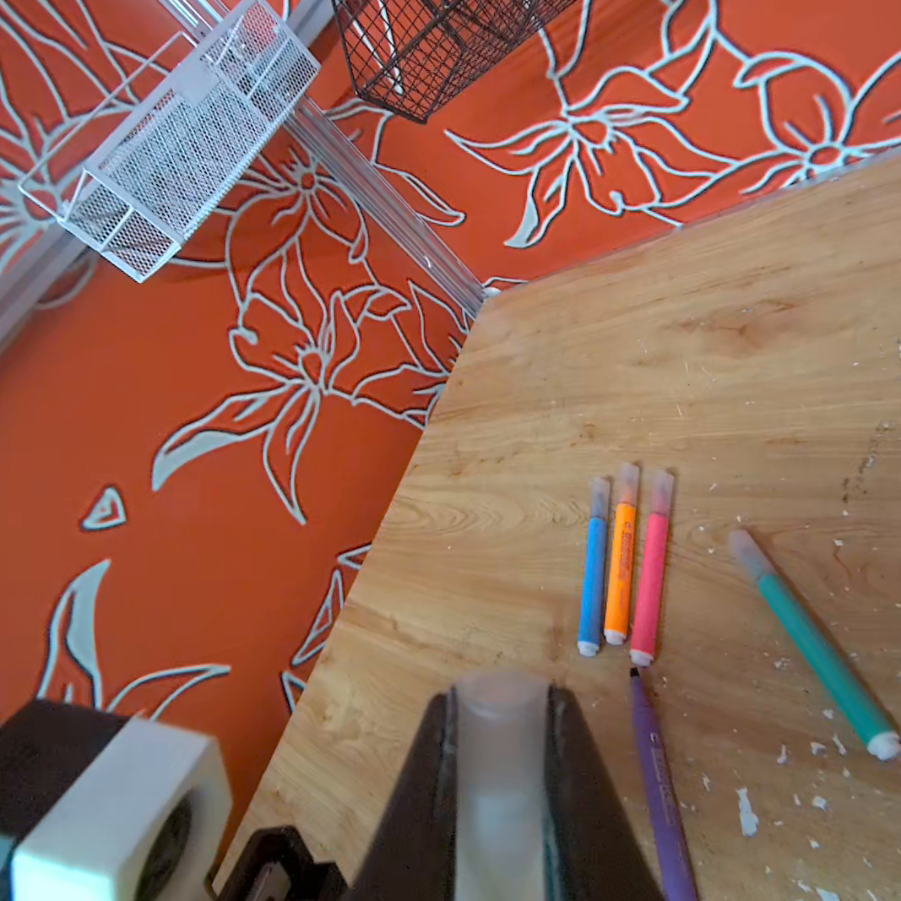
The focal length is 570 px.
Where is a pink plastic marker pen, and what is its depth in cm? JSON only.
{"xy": [648, 614], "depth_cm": 38.5}
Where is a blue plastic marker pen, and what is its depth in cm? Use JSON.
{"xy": [591, 625], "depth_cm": 40.9}
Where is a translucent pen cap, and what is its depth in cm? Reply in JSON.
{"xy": [631, 469], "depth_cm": 47.0}
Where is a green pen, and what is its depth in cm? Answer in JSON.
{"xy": [827, 663], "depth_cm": 29.9}
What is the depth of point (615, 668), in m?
0.391
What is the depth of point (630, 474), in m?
0.468
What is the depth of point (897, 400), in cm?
36.4
